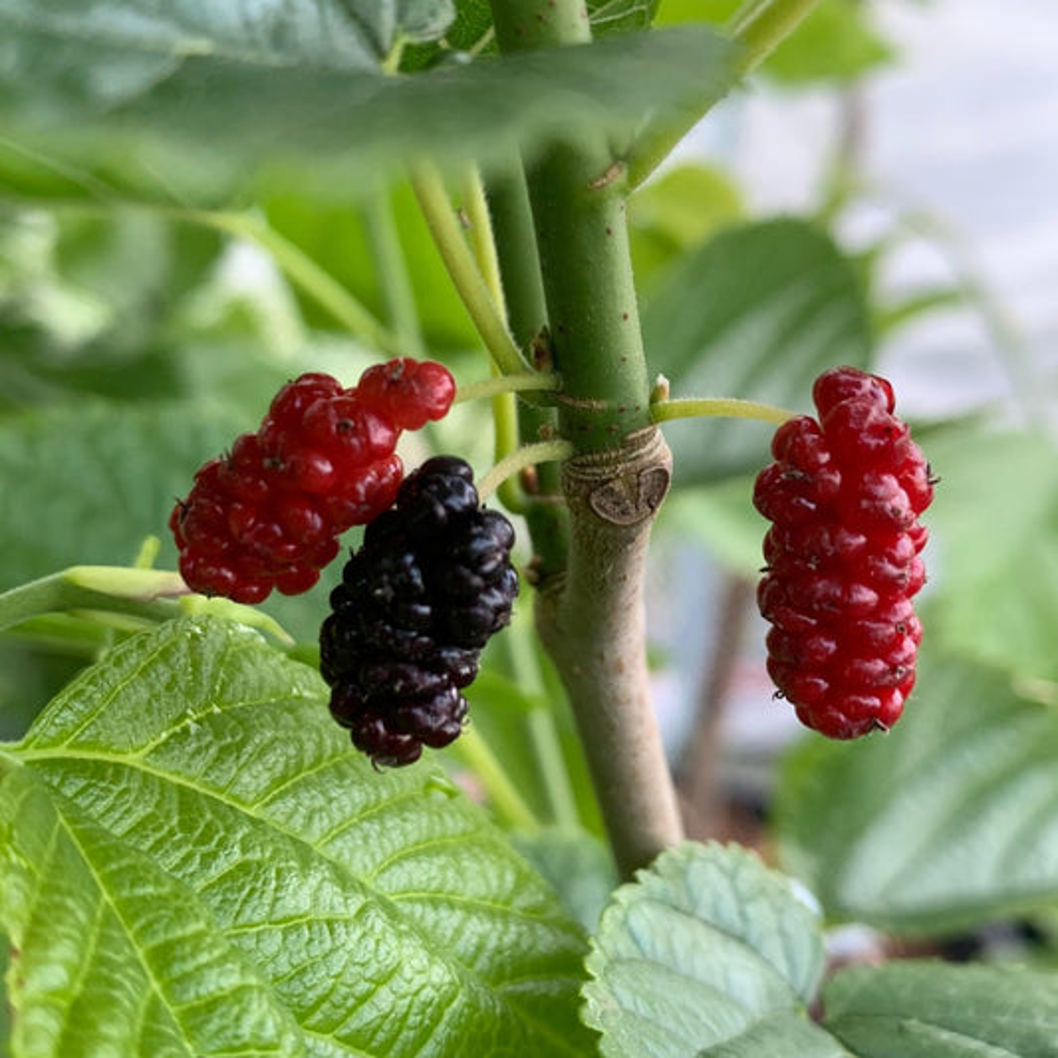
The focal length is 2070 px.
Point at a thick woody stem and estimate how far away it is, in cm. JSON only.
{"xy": [614, 638], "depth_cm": 16.8}
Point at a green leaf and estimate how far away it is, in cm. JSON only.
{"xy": [751, 334], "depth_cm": 29.6}
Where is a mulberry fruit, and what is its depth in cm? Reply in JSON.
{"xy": [842, 558], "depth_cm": 15.4}
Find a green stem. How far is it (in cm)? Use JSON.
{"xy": [465, 268], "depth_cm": 15.0}
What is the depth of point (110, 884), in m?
0.152
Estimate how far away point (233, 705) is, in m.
0.164
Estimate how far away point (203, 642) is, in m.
0.164
